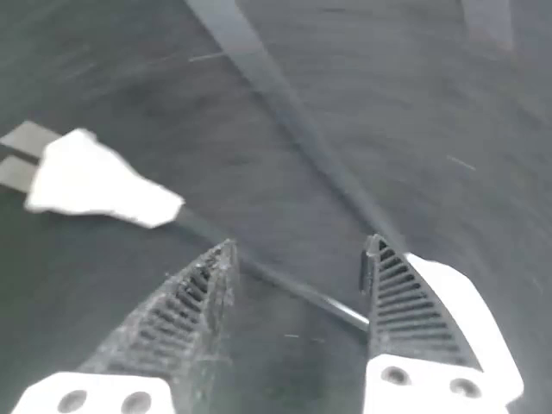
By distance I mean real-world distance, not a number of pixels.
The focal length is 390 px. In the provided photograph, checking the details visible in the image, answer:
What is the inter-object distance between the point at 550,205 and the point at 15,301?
212 millimetres

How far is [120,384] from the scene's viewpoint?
73mm

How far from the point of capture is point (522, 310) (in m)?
0.17

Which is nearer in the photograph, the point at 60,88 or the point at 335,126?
the point at 60,88

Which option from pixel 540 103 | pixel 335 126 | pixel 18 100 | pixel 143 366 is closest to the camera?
pixel 143 366

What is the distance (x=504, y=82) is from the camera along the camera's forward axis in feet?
0.54

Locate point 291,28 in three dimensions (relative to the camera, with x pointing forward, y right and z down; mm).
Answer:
(145, 7, -64)

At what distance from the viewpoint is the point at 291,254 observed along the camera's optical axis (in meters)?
0.15

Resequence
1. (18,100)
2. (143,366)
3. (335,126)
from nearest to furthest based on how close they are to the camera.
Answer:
1. (143,366)
2. (18,100)
3. (335,126)

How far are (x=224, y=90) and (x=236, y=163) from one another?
0.03 metres

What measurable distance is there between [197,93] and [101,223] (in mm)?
56

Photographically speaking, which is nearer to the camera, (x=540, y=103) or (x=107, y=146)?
(x=107, y=146)

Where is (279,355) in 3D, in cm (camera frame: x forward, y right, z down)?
(14.7, 0.3, 5.8)

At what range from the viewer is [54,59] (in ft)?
0.42

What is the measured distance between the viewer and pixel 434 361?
83 millimetres

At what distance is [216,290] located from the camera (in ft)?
0.35

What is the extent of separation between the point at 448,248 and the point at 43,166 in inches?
6.05

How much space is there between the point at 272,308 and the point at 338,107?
3.14 inches

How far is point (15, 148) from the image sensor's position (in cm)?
12.6

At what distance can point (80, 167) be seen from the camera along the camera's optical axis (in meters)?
0.13

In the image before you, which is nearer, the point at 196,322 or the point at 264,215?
the point at 196,322

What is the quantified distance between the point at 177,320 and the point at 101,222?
2.27 inches

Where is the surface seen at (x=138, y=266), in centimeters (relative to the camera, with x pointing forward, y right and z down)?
(13.5, -4.6, 2.3)
